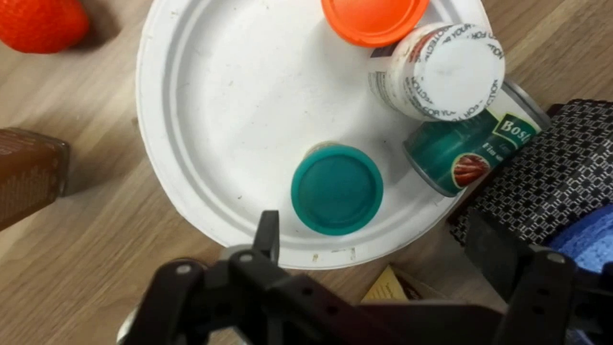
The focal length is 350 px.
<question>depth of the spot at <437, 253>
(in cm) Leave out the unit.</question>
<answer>27</answer>
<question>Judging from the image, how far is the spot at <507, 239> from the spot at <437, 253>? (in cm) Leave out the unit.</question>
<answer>14</answer>
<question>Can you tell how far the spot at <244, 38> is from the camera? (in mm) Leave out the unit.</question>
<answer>213</answer>
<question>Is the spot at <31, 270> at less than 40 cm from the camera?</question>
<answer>Yes.</answer>
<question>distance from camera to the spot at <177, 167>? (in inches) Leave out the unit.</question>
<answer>9</answer>
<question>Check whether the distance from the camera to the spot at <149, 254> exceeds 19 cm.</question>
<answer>Yes.</answer>
